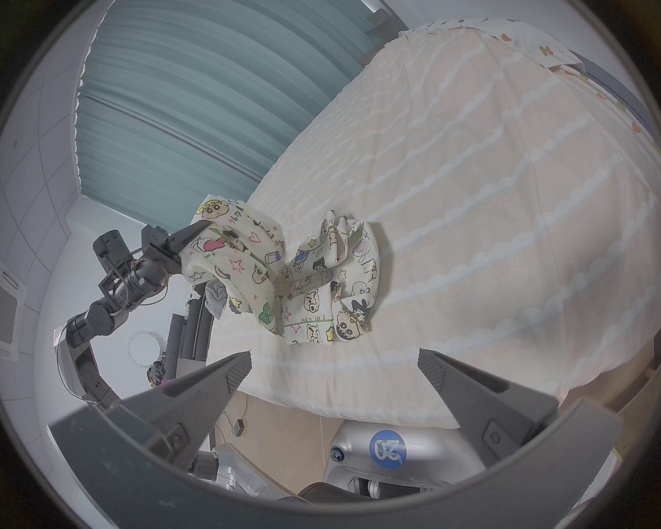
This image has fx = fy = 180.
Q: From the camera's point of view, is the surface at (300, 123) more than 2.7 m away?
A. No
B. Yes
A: A
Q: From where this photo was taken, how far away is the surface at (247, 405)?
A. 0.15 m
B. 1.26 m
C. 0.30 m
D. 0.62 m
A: B
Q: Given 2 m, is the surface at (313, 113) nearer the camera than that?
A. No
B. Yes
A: B
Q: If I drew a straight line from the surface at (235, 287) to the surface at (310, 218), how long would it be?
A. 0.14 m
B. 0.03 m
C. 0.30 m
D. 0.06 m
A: C
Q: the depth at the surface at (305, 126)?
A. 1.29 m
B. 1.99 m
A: A
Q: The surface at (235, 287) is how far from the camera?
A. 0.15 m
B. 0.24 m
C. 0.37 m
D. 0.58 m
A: B
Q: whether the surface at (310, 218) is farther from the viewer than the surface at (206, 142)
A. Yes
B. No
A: B
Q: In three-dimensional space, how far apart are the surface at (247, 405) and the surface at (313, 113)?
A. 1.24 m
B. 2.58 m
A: B
